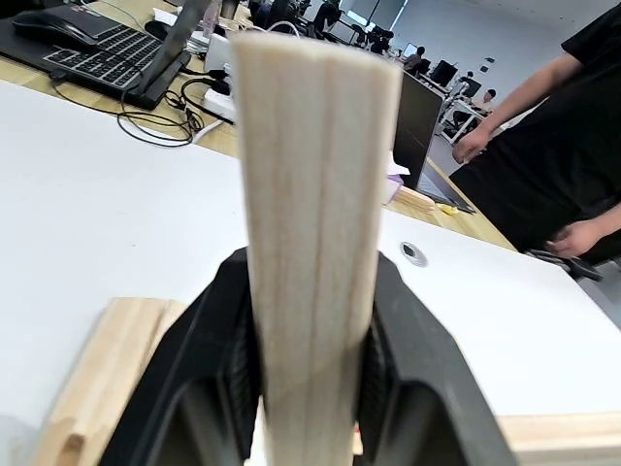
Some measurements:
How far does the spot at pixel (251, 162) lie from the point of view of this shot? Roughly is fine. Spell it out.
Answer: Five centimetres
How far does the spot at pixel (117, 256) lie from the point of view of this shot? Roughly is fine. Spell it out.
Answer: Twenty-eight centimetres
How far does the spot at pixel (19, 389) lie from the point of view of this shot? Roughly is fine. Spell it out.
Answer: Eighteen centimetres
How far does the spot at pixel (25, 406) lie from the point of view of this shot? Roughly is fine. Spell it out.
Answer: Eighteen centimetres
